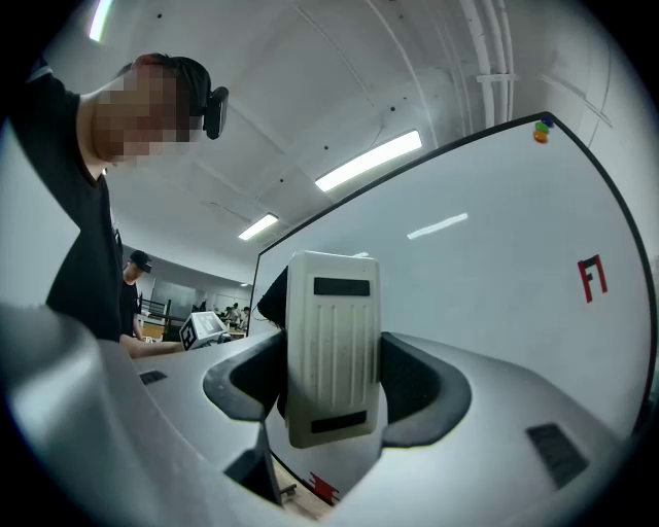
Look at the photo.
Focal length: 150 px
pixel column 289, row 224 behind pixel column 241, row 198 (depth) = 1045 mm
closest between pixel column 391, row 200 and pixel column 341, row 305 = pixel column 341, row 305
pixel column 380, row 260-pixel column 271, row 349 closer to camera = pixel column 271, row 349
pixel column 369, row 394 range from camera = 71 mm
